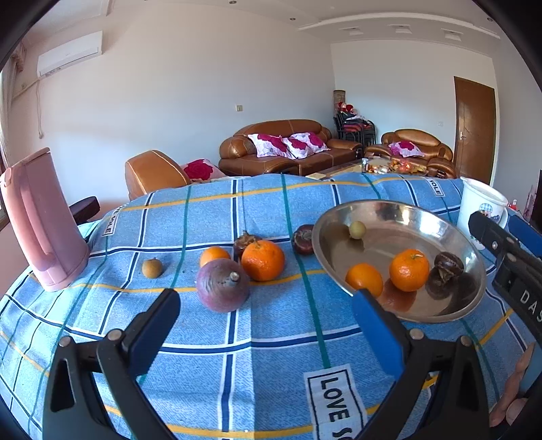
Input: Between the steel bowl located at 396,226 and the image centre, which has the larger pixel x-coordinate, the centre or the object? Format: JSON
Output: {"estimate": "the object"}
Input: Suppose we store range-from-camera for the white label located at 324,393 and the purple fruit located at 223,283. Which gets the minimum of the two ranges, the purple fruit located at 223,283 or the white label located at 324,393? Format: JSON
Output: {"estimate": "the white label"}
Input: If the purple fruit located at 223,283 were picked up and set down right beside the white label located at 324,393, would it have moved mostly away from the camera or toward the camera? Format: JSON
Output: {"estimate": "toward the camera"}
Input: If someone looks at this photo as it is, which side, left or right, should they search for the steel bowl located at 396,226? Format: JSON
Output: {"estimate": "right"}
